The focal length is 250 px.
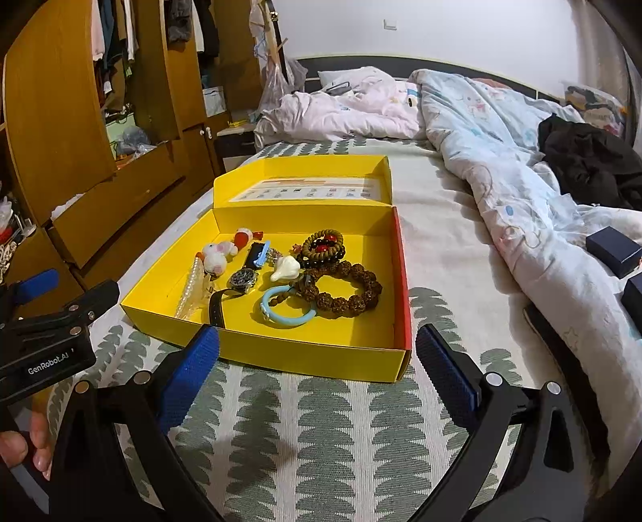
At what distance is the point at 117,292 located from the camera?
0.130 meters

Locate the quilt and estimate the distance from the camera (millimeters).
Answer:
[502,169], 386 millimeters

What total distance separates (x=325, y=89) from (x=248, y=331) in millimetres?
1197

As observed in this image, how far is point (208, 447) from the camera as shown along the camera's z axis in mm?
166

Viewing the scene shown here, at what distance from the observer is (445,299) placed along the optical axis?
0.270 meters

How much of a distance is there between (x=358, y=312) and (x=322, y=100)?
919 mm

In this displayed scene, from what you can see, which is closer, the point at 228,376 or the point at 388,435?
the point at 388,435

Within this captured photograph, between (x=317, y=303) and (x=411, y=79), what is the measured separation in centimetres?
130.4

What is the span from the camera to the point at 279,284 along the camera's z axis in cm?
31.6

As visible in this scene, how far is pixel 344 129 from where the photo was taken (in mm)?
828

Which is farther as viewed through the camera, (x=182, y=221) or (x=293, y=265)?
(x=182, y=221)

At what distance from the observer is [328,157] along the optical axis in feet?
1.943

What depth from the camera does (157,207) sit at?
3.391ft

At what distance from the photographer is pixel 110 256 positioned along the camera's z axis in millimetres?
779

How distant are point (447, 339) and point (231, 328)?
0.784ft

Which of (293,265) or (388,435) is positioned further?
(293,265)

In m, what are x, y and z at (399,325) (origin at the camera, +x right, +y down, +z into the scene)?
(0.076, 0.062, 0.212)

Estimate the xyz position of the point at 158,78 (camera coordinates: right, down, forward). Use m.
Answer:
(-0.709, -0.800, 0.719)
